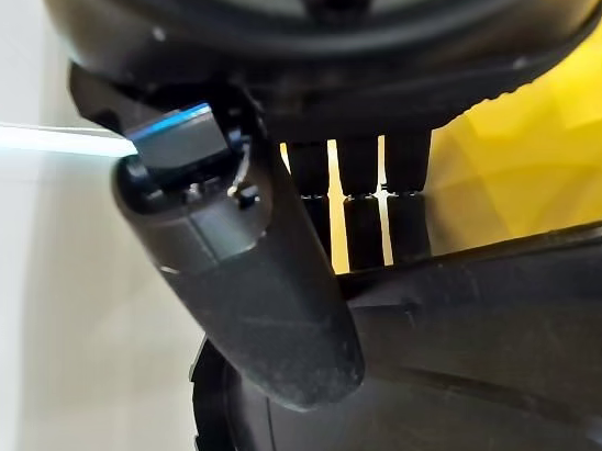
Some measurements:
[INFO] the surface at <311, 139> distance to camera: 82 millimeters
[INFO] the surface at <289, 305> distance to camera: 63 millimeters
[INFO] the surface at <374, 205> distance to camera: 129 millimeters
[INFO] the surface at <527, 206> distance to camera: 115 millimeters
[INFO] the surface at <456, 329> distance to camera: 94 millimeters
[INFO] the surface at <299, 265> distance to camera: 62 millimeters
